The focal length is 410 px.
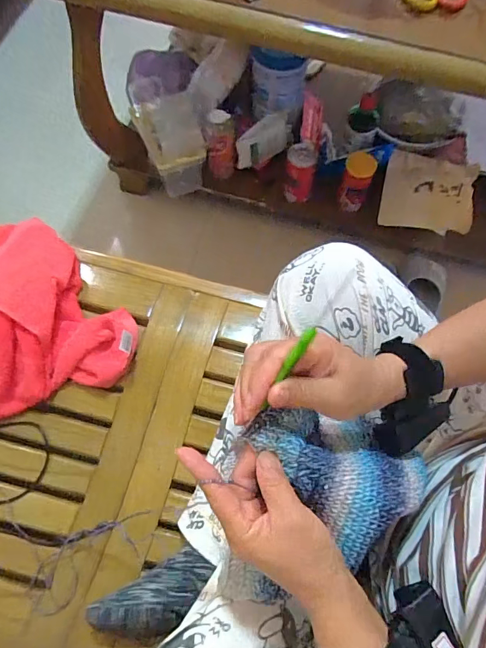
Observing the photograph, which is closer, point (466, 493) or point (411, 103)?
point (466, 493)

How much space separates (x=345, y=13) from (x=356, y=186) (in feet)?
1.061

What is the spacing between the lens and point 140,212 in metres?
1.178

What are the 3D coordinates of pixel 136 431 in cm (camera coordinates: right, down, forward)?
(-15.2, 15.6, 58.8)

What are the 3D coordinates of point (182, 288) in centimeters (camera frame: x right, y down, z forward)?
(-9.2, -5.2, 66.3)

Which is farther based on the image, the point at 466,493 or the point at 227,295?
the point at 227,295

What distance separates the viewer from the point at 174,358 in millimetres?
609

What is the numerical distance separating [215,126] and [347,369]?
2.632 feet

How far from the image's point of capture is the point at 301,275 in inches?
17.17

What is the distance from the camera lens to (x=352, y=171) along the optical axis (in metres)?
0.908

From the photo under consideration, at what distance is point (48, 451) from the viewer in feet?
1.899

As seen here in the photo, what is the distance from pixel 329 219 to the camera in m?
0.989

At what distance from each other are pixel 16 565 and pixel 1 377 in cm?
24.4

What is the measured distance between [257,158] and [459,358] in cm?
78.6

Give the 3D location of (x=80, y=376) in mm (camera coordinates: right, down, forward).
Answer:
(-229, 78, 597)

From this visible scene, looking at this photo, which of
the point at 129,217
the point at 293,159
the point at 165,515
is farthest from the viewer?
the point at 129,217

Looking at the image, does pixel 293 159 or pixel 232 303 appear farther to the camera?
pixel 293 159

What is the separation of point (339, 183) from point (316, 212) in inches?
3.38

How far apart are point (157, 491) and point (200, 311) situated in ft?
0.883

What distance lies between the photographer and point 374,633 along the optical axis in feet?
0.813

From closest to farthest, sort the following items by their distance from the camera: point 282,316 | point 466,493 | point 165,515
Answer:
point 466,493
point 282,316
point 165,515

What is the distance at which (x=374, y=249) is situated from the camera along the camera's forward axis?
3.311ft

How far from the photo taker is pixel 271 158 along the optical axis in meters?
1.007
